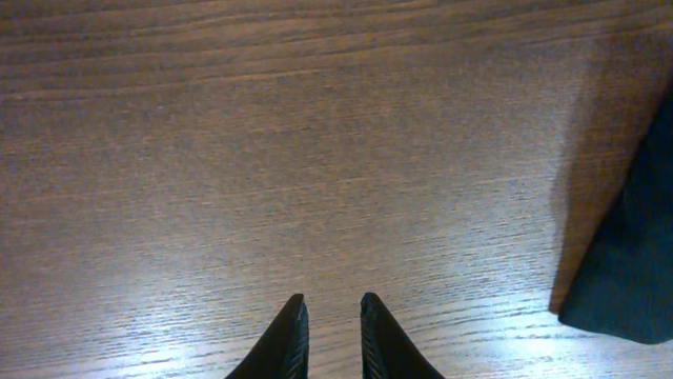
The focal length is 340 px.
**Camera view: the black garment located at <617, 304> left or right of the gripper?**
right

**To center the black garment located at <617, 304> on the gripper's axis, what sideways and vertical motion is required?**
15.4 centimeters to the right, then 6.5 centimeters down

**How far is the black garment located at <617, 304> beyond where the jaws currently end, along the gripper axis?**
6.8 centimeters

